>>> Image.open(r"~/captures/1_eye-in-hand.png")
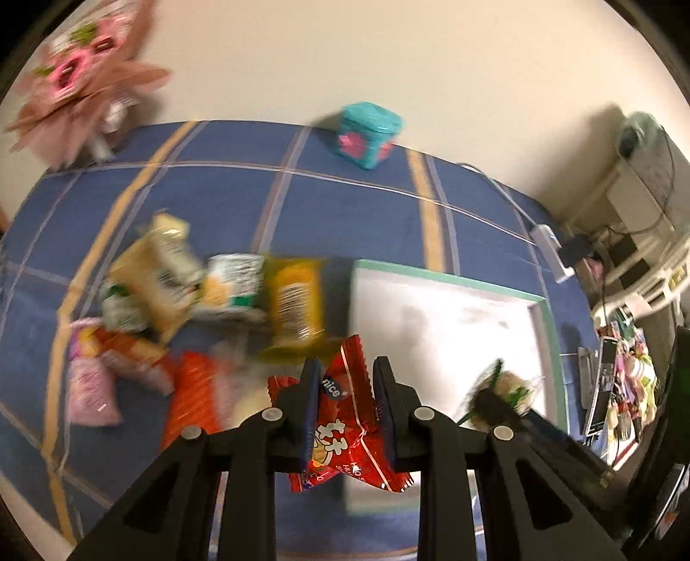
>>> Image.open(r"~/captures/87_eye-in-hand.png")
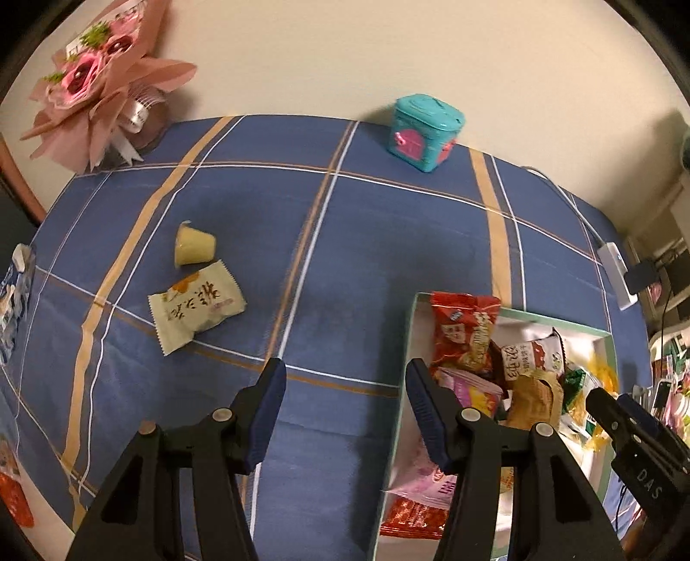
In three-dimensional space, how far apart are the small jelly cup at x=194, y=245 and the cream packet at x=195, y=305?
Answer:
59 millimetres.
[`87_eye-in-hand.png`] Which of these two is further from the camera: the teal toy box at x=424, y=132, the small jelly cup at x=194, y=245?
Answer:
The teal toy box.
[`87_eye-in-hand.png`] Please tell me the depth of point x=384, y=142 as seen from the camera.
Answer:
342 millimetres.
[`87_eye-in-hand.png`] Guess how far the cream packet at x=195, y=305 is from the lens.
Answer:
204 millimetres.
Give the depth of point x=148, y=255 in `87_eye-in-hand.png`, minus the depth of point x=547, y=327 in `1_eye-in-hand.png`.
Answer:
-54 millimetres.
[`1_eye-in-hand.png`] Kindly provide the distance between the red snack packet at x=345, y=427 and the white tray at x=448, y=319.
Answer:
218 millimetres.
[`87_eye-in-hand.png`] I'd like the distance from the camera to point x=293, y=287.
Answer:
235 millimetres.
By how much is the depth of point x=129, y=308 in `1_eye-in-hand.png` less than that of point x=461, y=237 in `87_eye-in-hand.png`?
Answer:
84 millimetres.
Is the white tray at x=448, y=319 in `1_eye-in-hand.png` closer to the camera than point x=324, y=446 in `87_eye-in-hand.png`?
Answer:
No.
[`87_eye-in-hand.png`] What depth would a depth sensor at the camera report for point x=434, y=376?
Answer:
179 millimetres.
